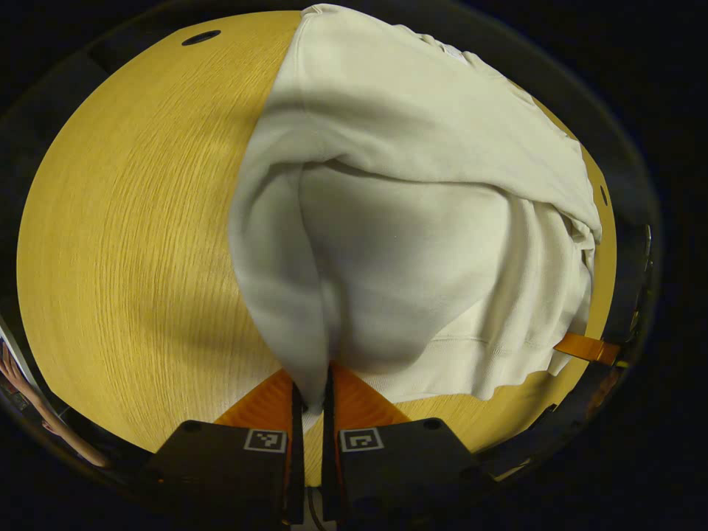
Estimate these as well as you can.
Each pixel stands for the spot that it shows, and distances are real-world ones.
Find the distance between the spot at pixel column 484, row 344 and the spot at pixel column 335, row 175.
The distance is about 8.5 inches.
I'd like the distance from the camera to the spot at pixel column 335, row 175.
Roughly 6.2 inches from the viewpoint.
What's the distance between the spot at pixel column 135, row 319 and the spot at pixel column 254, row 402?
roughly 5.7 inches
Please report the distance between the lens and the spot at pixel column 254, row 402.
I'd say 3.4 inches.
Tell me how far into the scene the spot at pixel column 154, row 295 sits, measured from the camera.
It's 5.3 inches away.
